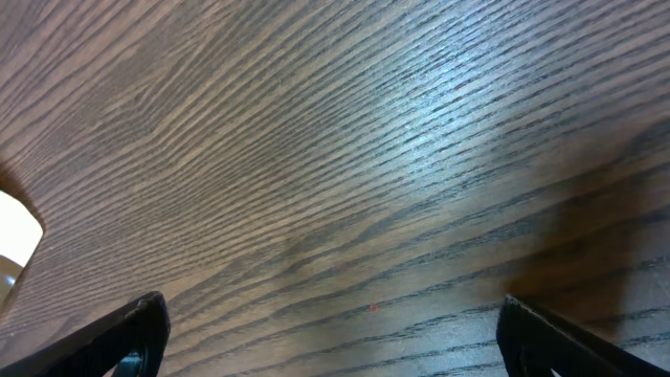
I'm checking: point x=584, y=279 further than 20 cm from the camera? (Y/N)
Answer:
N
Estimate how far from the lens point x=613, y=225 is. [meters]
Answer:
0.090
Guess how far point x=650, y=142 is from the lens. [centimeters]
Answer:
8.5
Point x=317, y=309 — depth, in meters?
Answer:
0.136
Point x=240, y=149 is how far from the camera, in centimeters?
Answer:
14.0
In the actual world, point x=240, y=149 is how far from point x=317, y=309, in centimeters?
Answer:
7.2
